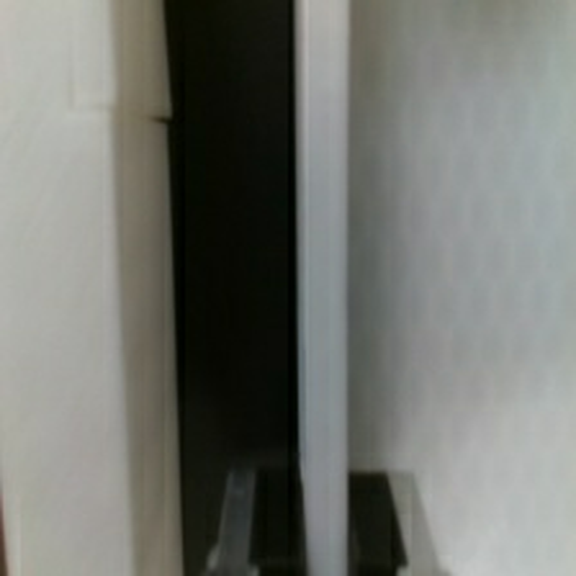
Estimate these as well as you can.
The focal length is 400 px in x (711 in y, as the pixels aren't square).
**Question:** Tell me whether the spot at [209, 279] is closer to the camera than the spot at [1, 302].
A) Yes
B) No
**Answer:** B) No

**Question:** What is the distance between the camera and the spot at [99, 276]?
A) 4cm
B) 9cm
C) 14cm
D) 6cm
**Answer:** D) 6cm

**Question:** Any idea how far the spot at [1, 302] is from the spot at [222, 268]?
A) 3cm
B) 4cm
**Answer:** B) 4cm

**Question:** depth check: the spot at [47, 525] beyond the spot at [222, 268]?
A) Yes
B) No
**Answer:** B) No

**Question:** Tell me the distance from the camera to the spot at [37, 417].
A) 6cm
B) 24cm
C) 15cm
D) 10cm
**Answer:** A) 6cm

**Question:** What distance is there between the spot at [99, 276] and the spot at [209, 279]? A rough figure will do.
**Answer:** 3cm

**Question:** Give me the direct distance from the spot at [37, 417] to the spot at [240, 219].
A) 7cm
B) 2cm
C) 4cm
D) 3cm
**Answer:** C) 4cm

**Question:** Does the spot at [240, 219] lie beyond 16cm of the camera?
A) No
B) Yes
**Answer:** A) No

